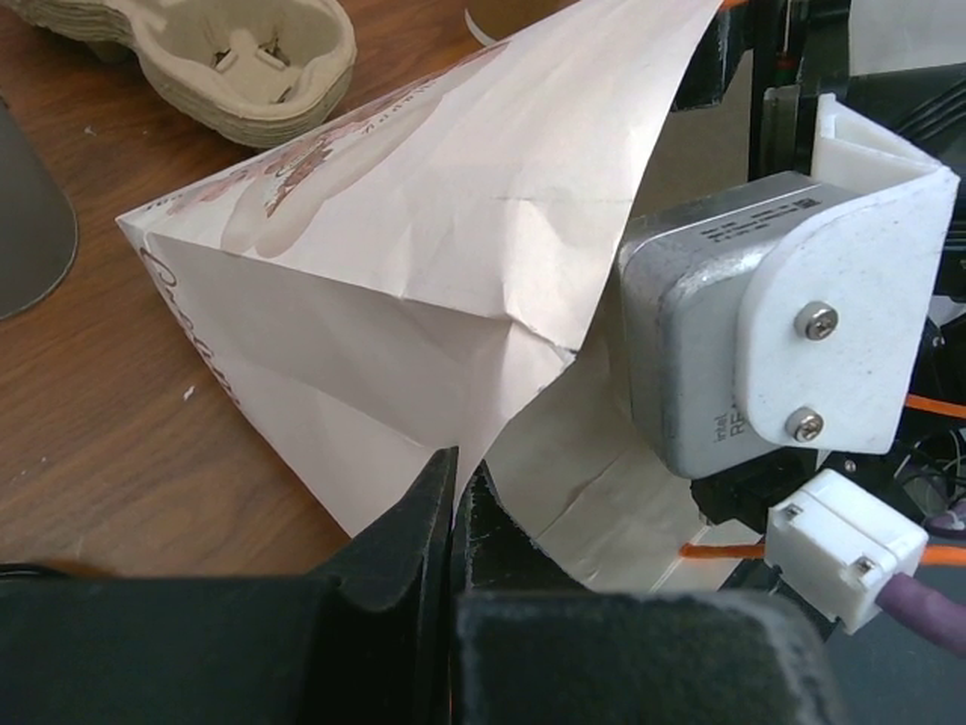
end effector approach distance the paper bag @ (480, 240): 0.8 cm
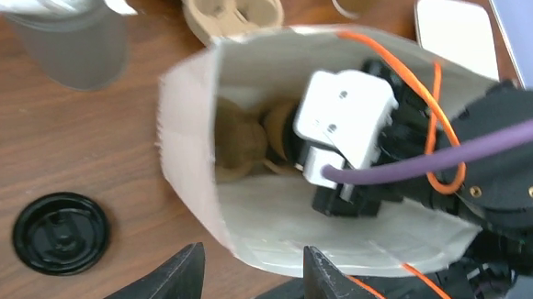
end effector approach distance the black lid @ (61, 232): 14.6 cm
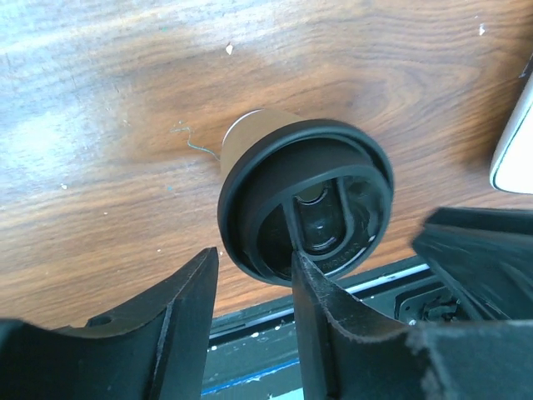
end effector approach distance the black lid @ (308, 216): 1.6 cm
